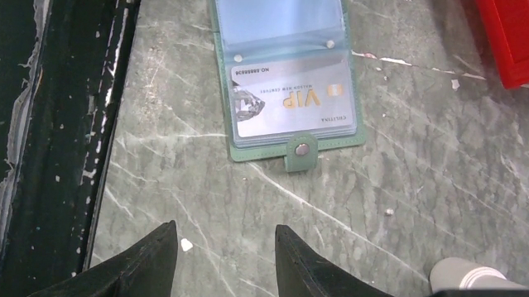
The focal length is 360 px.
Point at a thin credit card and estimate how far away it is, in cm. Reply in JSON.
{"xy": [290, 94], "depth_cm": 26.8}
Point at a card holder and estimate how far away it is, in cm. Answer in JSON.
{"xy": [281, 29], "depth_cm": 26.9}
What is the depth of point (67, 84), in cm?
28.3
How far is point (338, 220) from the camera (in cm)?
28.0
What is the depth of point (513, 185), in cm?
27.7
